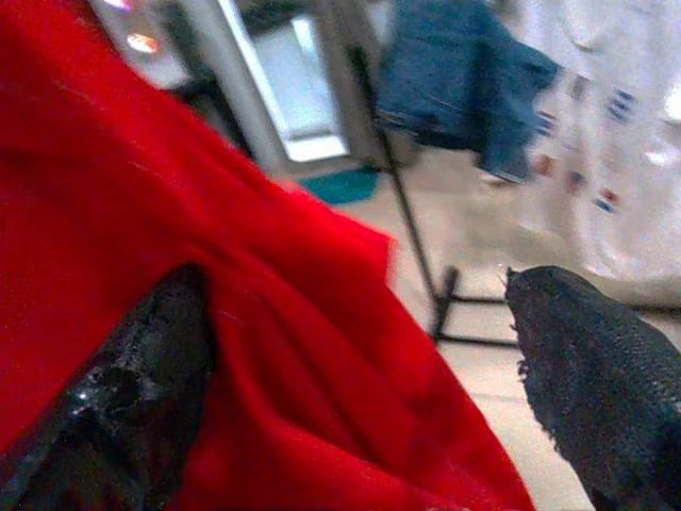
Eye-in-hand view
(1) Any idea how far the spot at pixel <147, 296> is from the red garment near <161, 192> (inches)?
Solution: 0.8 inches
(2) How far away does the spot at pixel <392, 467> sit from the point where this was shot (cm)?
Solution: 9.8 centimeters
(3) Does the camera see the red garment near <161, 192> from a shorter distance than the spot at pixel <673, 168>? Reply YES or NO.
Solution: YES
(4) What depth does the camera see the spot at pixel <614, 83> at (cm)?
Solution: 64.4 centimeters
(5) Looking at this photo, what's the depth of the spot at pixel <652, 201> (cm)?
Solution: 68.2 centimeters
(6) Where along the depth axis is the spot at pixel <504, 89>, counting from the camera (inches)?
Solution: 24.6 inches
